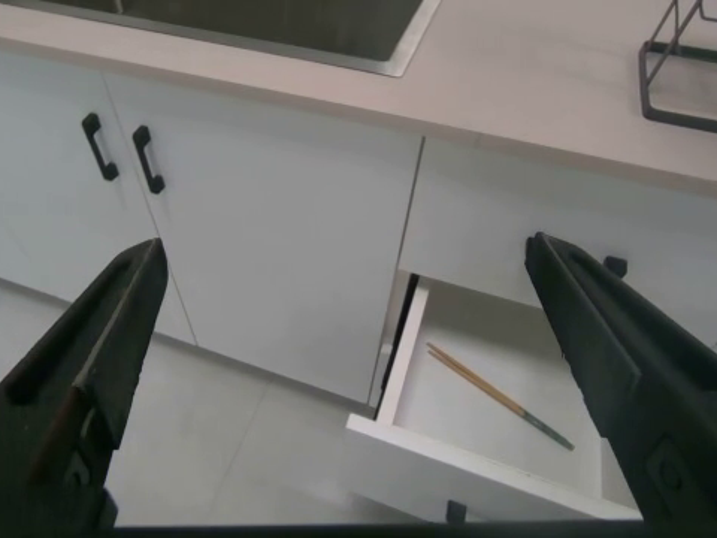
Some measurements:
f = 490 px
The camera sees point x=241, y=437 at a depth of 104.2 centimetres.
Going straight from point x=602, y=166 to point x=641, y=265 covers 15.1 centimetres.
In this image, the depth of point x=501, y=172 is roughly 52.4 centimetres.
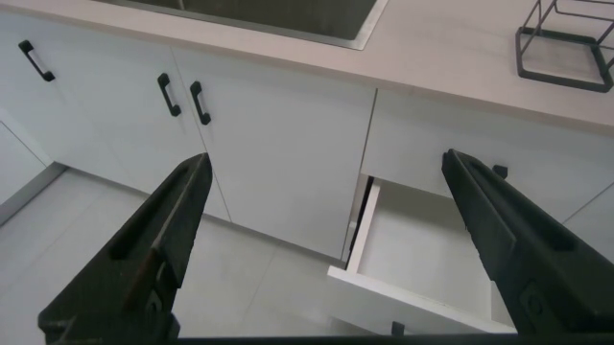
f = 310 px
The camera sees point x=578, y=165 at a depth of 48.5 centimetres.
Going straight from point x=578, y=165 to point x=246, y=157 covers 63.0 centimetres.
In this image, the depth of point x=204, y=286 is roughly 105.5 centimetres.
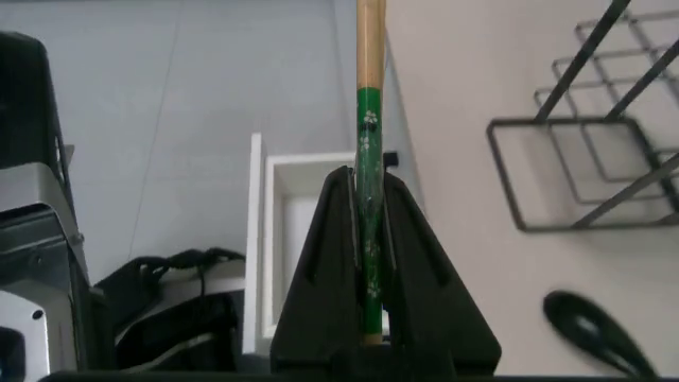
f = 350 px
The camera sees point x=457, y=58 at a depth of 43.4 centimetres.
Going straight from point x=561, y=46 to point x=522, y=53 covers 6.7 centimetres.
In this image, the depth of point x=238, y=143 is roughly 134.1 centimetres.
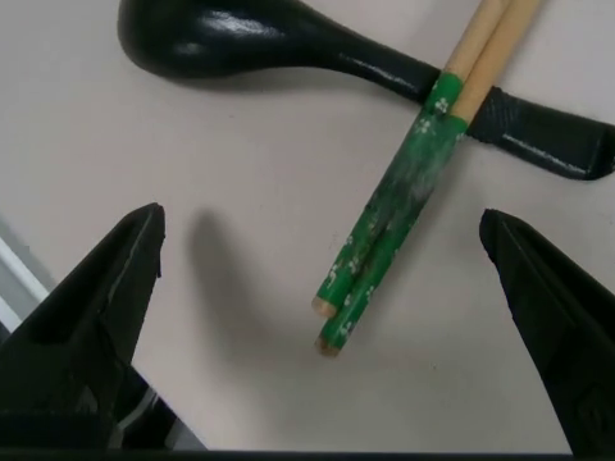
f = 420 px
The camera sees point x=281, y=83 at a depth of 16.6 centimetres.
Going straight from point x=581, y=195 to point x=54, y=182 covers 20.2 centimetres.
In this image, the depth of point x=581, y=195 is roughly 15.1 centimetres.
